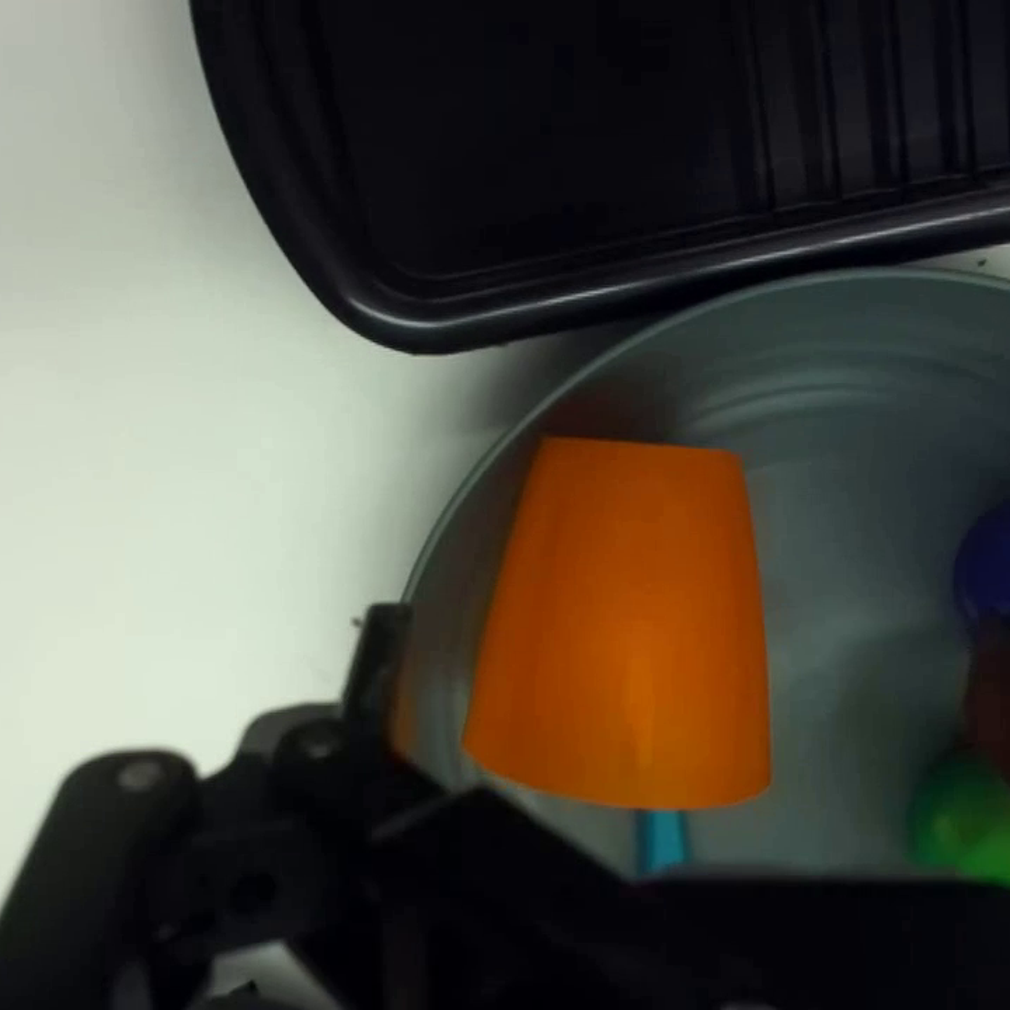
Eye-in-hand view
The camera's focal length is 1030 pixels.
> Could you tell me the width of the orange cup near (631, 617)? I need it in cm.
6.6
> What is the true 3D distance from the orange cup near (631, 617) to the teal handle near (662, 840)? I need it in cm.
11.8
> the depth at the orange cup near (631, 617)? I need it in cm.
23.0
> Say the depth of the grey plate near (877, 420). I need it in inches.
11.0
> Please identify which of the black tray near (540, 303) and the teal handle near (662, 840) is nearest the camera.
black tray
